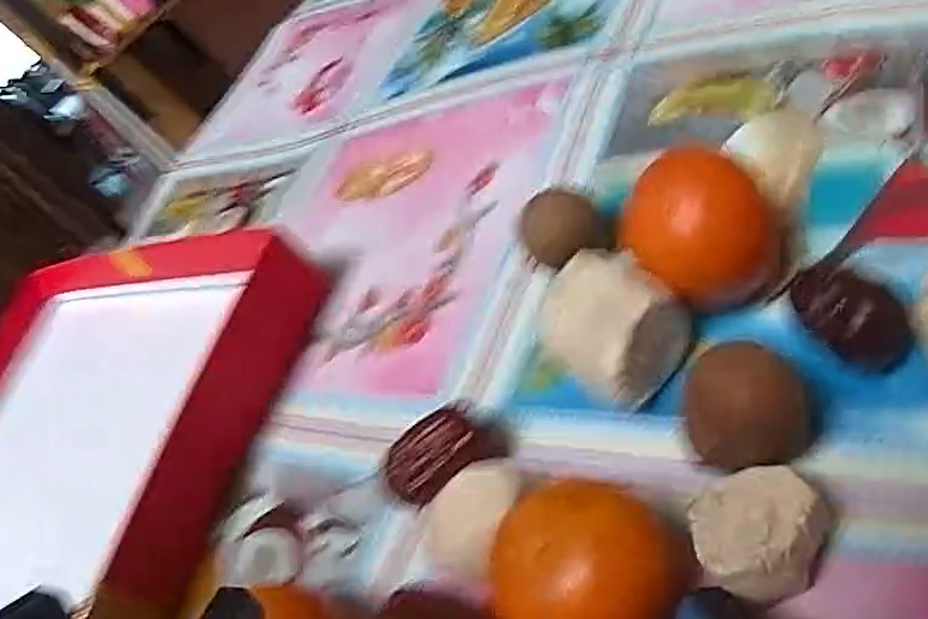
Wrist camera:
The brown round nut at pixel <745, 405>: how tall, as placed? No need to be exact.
about 2 centimetres
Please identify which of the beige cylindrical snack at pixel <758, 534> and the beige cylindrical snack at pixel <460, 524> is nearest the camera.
the beige cylindrical snack at pixel <758, 534>
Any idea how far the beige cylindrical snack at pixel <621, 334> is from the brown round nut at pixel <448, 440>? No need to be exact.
about 5 centimetres
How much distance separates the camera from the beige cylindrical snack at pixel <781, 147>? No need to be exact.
about 17 centimetres
